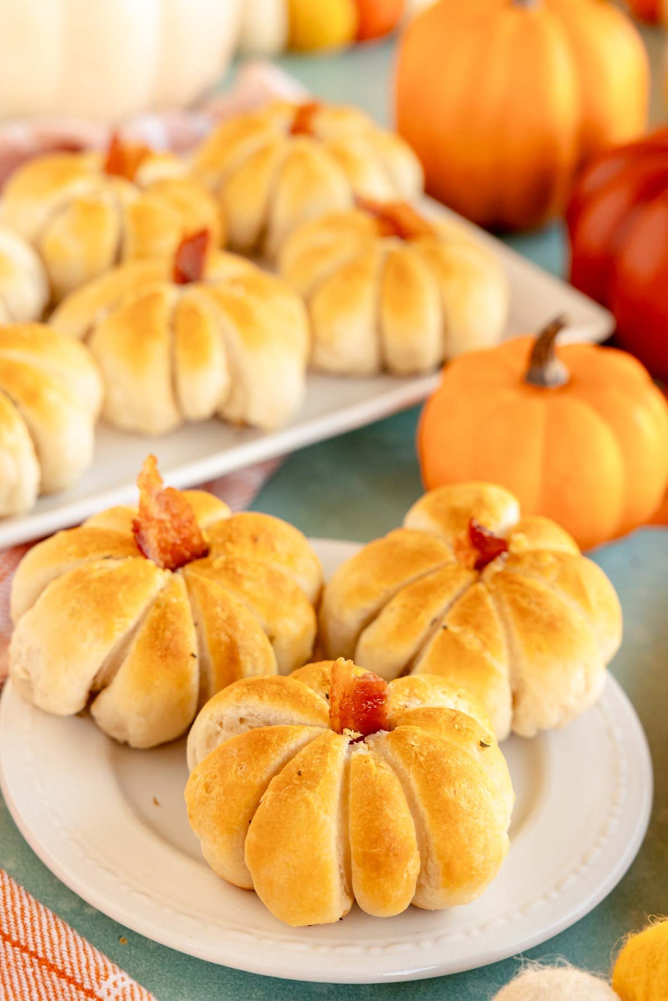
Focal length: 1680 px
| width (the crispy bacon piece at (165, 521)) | 1.7 cm |
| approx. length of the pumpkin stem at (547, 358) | 2.4 cm |
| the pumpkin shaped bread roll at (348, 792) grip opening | 7.6 cm |
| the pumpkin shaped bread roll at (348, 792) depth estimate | 39.7 cm |
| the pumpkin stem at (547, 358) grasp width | 1.1 cm |
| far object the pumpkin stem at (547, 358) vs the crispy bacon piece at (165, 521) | the pumpkin stem |
